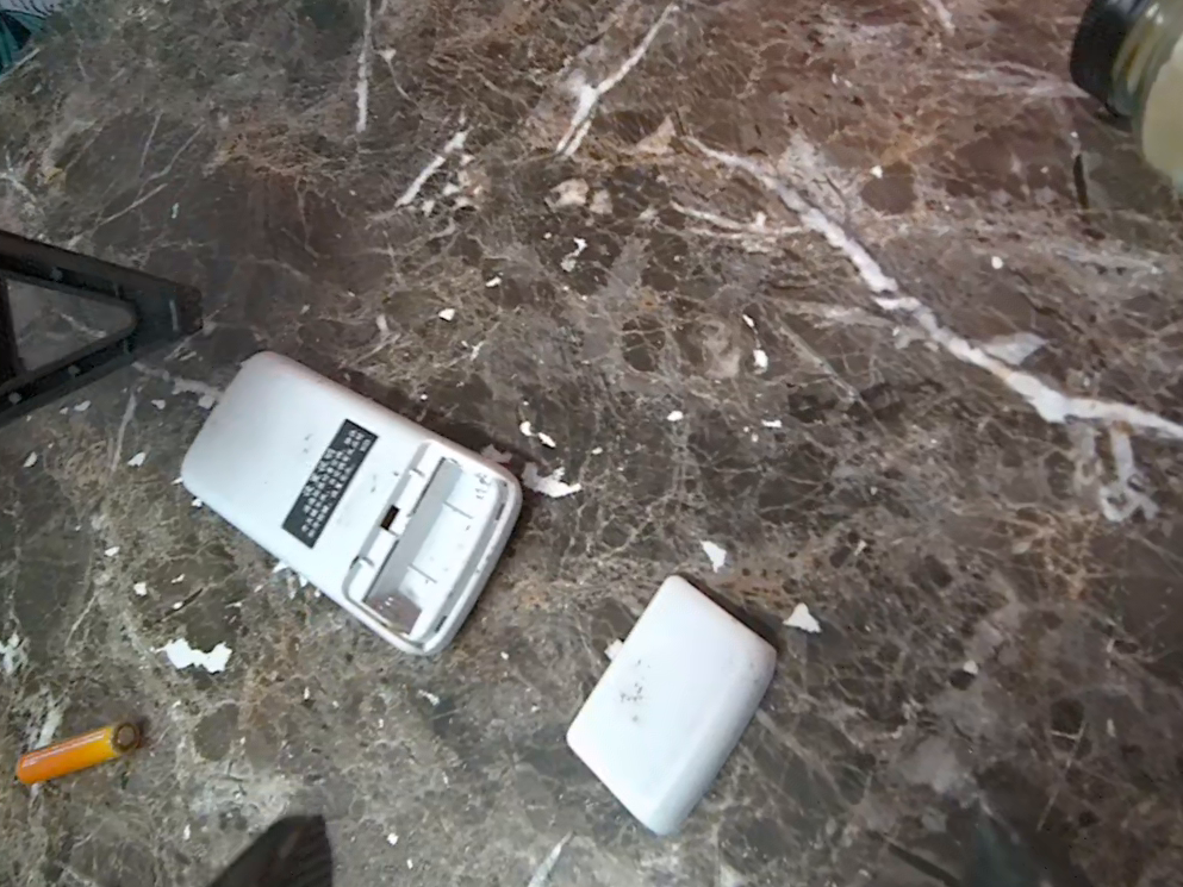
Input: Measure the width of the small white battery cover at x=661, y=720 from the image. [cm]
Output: 3.6
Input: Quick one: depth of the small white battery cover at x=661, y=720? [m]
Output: 0.194
